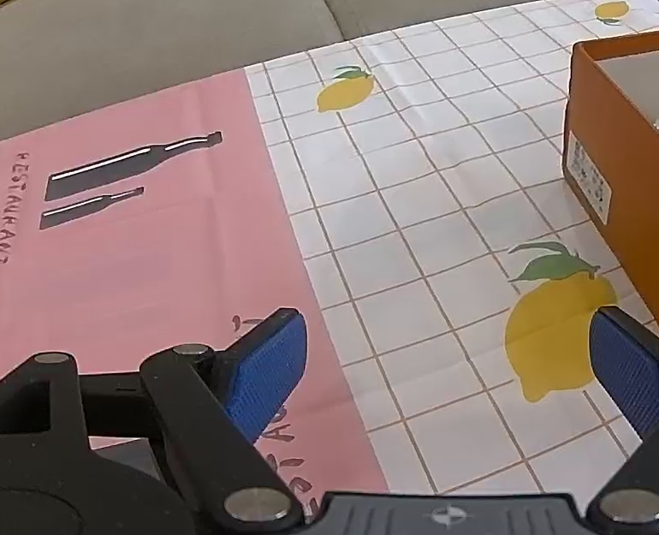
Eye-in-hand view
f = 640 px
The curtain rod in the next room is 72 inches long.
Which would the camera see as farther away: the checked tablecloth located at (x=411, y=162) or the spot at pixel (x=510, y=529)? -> checked tablecloth located at (x=411, y=162)
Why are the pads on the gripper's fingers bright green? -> They're blue, not green.
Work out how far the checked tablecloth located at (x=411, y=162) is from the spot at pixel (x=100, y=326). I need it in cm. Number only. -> 27.3
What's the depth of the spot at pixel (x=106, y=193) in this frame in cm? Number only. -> 54.2
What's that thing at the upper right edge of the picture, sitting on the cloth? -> It's an orange-brown box with a white label on its side.
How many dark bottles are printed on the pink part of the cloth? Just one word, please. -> Two
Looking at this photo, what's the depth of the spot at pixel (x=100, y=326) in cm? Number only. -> 43.5
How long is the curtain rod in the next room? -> The curtain rod is 72 inches long.
